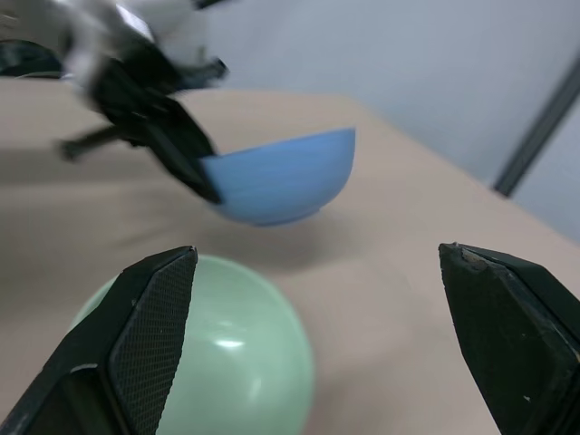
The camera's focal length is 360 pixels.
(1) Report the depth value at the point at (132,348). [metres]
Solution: Maybe 0.063 metres.
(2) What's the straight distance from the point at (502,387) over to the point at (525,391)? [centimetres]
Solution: About 0.7 centimetres apart.
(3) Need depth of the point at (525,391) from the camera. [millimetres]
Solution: It's roughly 64 millimetres from the lens.
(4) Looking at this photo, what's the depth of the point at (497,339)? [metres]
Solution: It's 0.072 metres away.
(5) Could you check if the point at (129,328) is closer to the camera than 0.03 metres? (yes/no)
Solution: no
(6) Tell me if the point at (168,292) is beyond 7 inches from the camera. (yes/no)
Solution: no
